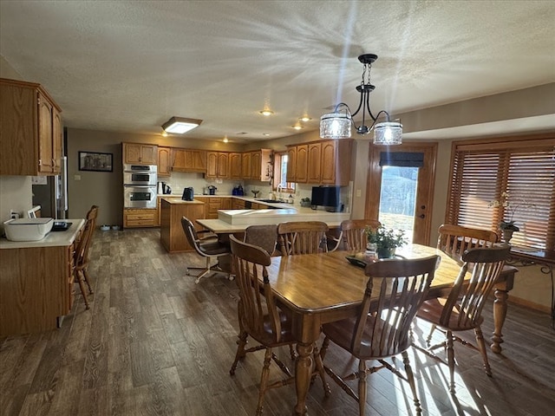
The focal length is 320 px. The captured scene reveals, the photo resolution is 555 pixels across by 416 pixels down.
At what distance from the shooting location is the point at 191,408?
6.42 ft

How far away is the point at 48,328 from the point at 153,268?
6.36 ft

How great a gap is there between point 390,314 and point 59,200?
19.7 ft

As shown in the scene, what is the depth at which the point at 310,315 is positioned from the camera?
1.69 m

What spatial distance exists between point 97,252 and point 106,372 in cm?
374

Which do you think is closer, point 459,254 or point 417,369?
point 417,369

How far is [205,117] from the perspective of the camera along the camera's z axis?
532cm

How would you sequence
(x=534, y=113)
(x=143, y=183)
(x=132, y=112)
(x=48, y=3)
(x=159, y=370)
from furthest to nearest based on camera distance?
(x=143, y=183) → (x=132, y=112) → (x=534, y=113) → (x=159, y=370) → (x=48, y=3)

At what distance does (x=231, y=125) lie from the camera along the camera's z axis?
6023mm

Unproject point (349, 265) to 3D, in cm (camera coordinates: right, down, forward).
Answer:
(56, 45, 252)

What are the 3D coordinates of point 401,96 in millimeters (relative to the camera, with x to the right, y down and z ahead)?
(1387, -1251, 3635)

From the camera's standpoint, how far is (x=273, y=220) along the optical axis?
4.81 metres

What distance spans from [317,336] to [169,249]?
4497mm

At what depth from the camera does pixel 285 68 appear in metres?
2.86

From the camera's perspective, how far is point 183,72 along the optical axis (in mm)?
3049

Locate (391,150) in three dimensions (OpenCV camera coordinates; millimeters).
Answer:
(1810, -915, 5141)

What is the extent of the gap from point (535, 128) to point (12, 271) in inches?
211

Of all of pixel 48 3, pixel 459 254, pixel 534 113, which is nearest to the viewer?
pixel 48 3

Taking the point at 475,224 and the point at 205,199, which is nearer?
the point at 475,224

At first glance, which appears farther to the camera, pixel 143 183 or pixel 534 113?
pixel 143 183

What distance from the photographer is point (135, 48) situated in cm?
251

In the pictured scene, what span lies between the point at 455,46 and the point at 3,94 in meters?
3.46

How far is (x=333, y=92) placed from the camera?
3.56 meters
